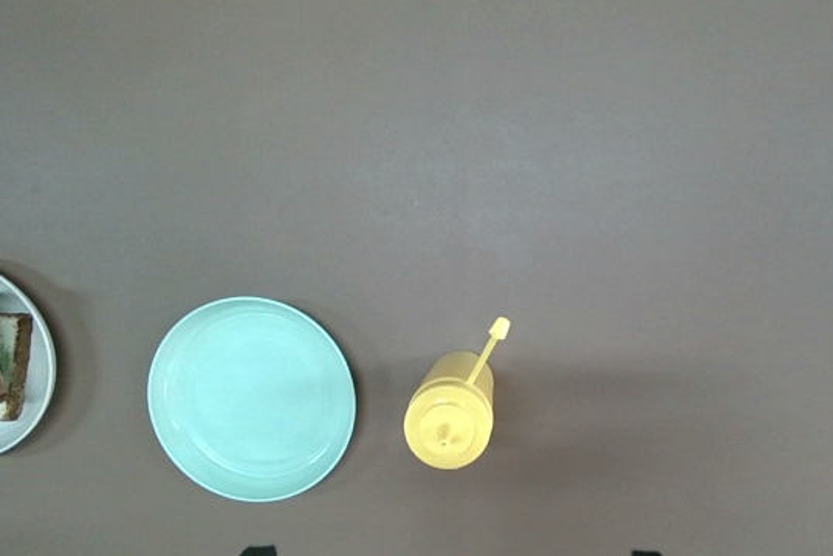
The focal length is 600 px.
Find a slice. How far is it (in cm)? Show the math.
Position in the image: (16, 326)
Opposite edges: (16, 315), (16, 418)
Span in pixels = 418 - 315 = 103 px
Real span ≈ 10.4 cm
Depth = focal length * real span / span in pixels = 600 * 10.4 / 103 = 60.6 cm
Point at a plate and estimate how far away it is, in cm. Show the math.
Position in the image: (250, 380)
Opposite edges: (147, 399), (355, 399)
Span in pixels = 355 - 147 = 208 px
Real span ≈ 19.7 cm
Depth = focal length * real span / span in pixels = 600 * 19.7 / 208 = 56.8 cm
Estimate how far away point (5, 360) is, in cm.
56.9
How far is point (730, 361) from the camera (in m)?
0.58
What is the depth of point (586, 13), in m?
0.54
